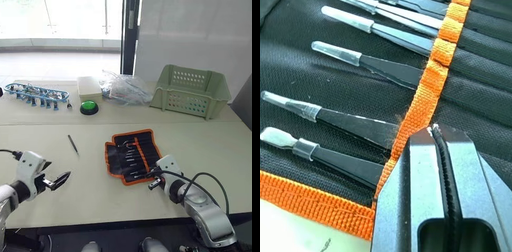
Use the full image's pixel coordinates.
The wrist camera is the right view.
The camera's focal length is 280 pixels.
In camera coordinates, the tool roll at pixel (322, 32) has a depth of 13 centimeters.
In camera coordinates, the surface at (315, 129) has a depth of 11 centimeters.
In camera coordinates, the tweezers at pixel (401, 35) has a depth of 13 centimeters.
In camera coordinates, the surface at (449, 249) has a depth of 6 centimeters.
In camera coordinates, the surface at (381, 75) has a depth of 12 centimeters.
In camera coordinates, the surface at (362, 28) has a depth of 13 centimeters.
